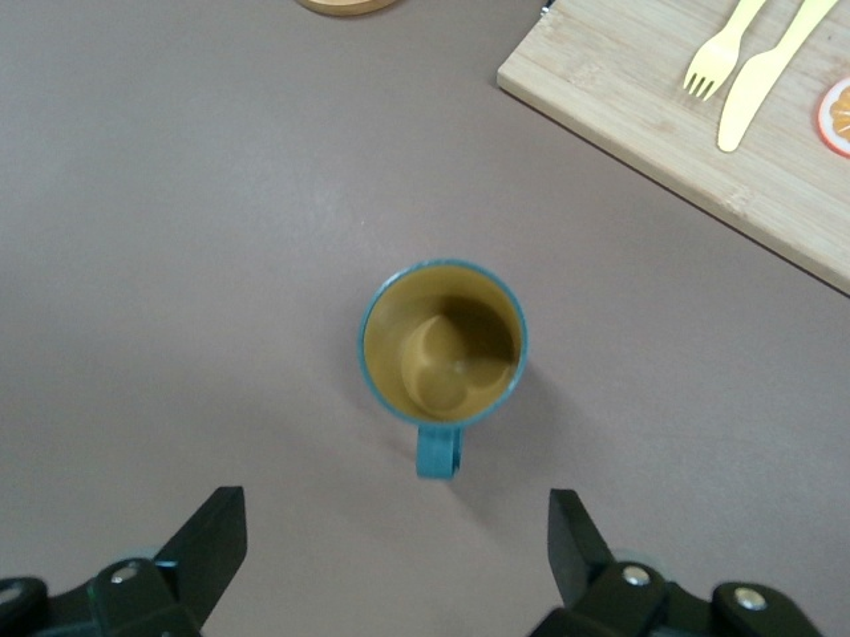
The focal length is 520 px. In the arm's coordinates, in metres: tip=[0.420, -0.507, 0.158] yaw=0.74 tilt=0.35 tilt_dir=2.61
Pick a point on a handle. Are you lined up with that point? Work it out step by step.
Handle: at (441, 441)
Going straight down, the gripper lands at: (443, 486)
Gap right in the picture ≈ 0.007 m
Gap up in the picture ≈ 0.026 m
Picture right, in the arm's axes = (cos(yaw), sin(yaw)) = (cos(0.74), sin(0.74)) = (0.738, 0.674)
Picture up, in the arm's axes = (-sin(yaw), cos(yaw)) = (-0.674, 0.738)
Move = gap right × picture right + gap up × picture up = 0.007 × (0.738, 0.674) + 0.026 × (-0.674, 0.738) = (-0.012, 0.024) m
New position = tip + move = (0.420, -0.507) + (-0.012, 0.024) = (0.408, -0.483) m
Length of the move = √((-0.012)² + 0.024²) = 0.027 m
Lined up (within 0.02 m)? 0.027 ≥ 0.02, so no
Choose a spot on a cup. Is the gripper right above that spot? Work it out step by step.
Cup: at (444, 335)
Going straight down, the gripper lands at: (443, 486)
Gap right in the picture ≈ 0.003 m
Gap up in the picture ≈ 0.097 m
Picture right, in the arm's axes = (cos(yaw), sin(yaw)) = (cos(0.74), sin(0.74)) = (0.738, 0.674)
Picture up, in the arm's axes = (-sin(yaw), cos(yaw)) = (-0.674, 0.738)
Move = gap right × picture right + gap up × picture up = 0.003 × (0.738, 0.674) + 0.097 × (-0.674, 0.738) = (-0.063, 0.074) m
New position = tip + move = (0.420, -0.507) + (-0.063, 0.074) = (0.357, -0.433) m
Length of the move = √((-0.063)² + 0.074²) = 0.097 m
Lined up (within 0.02 m)? 0.097 ≥ 0.02, so no
